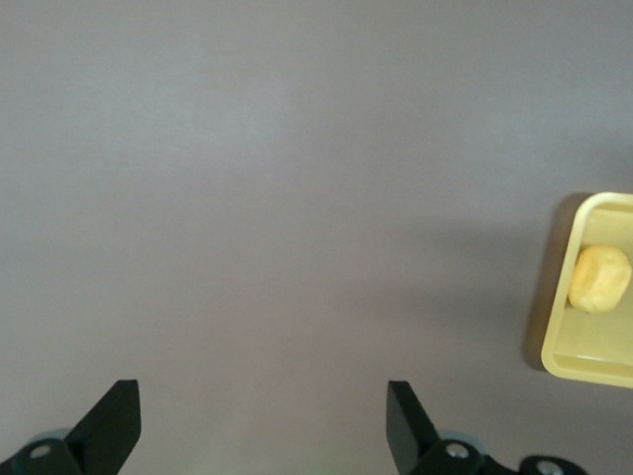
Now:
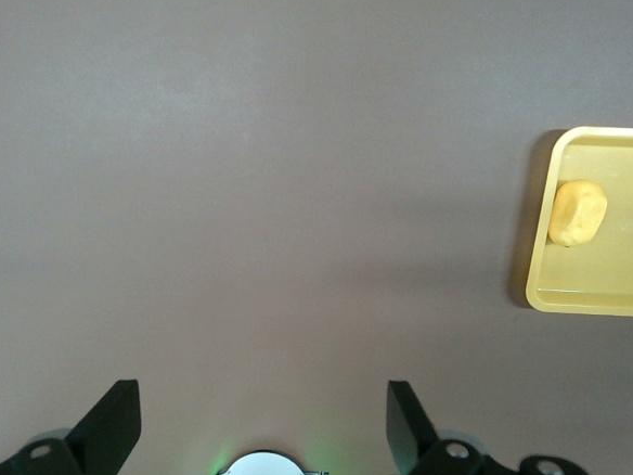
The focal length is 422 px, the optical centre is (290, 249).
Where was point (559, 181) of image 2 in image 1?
[582, 245]
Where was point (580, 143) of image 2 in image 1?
[606, 208]
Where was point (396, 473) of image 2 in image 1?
on the gripper
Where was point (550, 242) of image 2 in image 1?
[569, 306]
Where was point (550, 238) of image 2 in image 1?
[569, 301]
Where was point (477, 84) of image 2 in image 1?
[502, 142]
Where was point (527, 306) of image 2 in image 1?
[541, 369]
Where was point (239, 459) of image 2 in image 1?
out of view
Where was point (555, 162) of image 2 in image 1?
[578, 224]
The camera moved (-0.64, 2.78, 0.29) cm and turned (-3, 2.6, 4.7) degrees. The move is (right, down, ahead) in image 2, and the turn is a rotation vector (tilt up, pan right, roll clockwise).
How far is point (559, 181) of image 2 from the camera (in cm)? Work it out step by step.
Same point in image 1: (582, 245)
Lens distortion: small
Corrected for the turn = (582, 245) rotated by (3, -2.6, -4.7) degrees = (553, 201)
Disparity in y = 201 - 181 = 20 px
Pixels from centre = 201 - 249 = -48 px
Depth = (focal length × move down - pixels from centre × move ahead) / disparity = (422 × 2.78 - (-48) × 0.29) / 20 = (1173.16 - (-13.92)) / 20 = 1187.08 / 20 = 59.4 cm
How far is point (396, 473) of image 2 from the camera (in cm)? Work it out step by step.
Same point in image 1: it moves with the camera, so can't triangulate
Depth ≈ 71.0 cm
